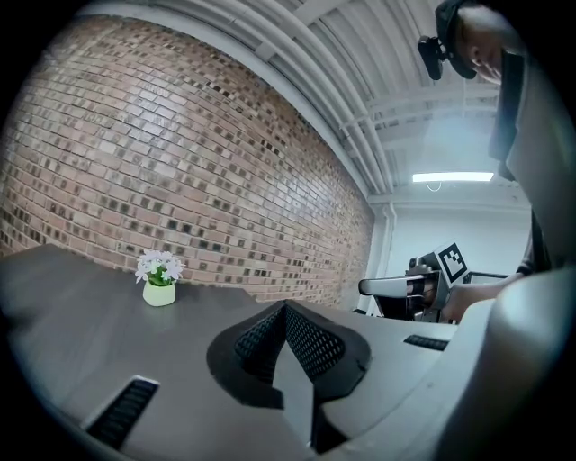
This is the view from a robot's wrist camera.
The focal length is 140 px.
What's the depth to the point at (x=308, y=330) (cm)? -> 7 centimeters
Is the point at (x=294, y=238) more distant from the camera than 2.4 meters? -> no
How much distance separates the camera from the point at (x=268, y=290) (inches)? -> 40 inches
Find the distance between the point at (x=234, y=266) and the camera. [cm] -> 82 centimeters
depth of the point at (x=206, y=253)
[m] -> 0.70 meters
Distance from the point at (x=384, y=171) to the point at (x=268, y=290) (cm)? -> 232 centimeters
